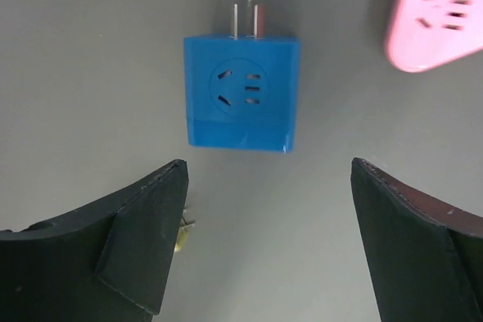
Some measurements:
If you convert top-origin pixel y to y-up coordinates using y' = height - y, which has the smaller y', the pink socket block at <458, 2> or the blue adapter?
the blue adapter
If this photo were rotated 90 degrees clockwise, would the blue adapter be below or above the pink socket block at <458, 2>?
above
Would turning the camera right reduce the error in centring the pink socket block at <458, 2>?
yes
